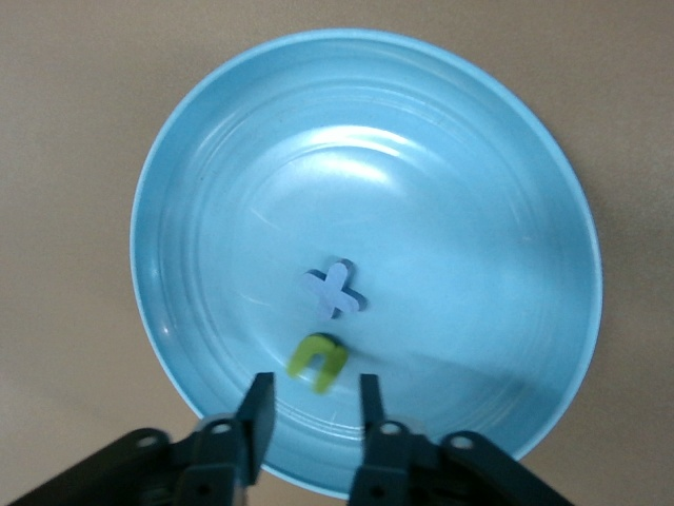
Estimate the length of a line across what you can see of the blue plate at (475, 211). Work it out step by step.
Physical size ≈ 19.6 cm
Opposite edges: (138, 307), (588, 205)
Size in the image = sqrt((588 - 138)^2 + (307 - 205)^2) = 461 px
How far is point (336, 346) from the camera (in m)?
0.194
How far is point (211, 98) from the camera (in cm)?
16.9
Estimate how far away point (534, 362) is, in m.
0.158
